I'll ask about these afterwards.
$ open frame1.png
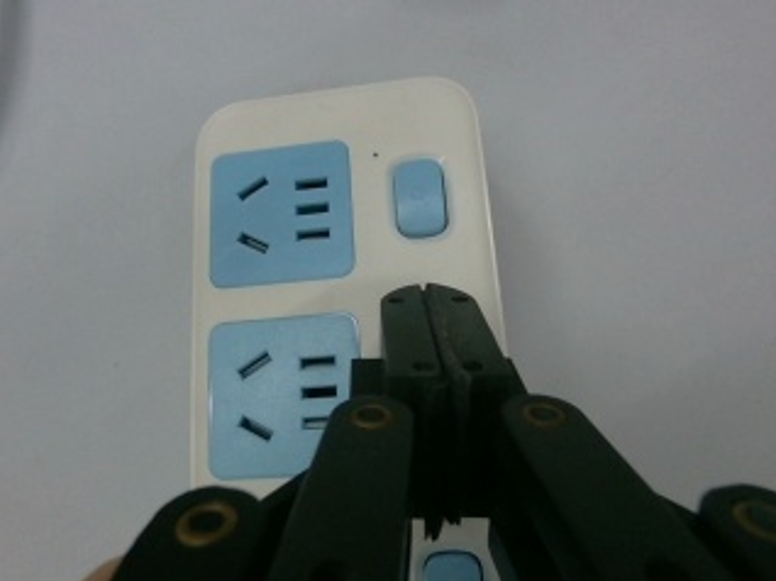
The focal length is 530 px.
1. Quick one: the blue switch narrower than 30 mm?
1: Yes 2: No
1
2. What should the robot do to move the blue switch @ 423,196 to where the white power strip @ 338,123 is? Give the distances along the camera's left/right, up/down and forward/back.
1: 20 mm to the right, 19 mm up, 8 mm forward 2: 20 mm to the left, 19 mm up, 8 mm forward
2
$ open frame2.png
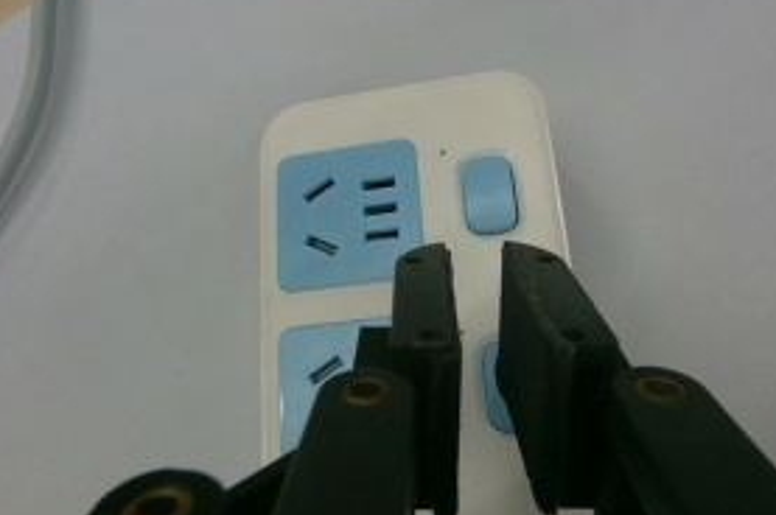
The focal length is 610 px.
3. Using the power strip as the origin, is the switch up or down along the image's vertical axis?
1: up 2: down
1
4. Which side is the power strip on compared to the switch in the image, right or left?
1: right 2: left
2
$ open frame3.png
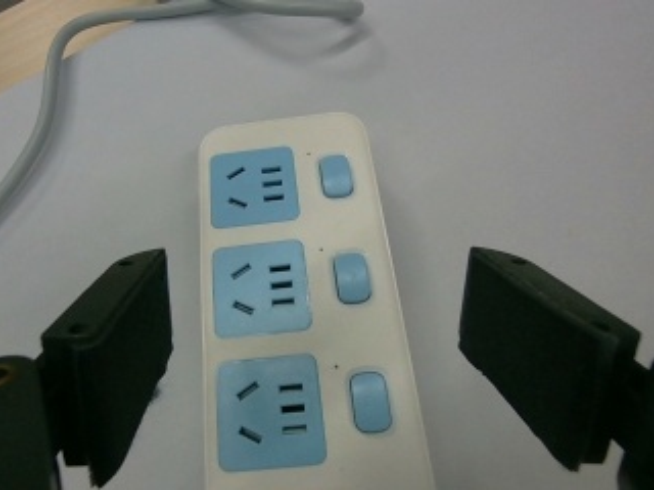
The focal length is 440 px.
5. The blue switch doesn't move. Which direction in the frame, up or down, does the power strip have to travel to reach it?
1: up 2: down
1
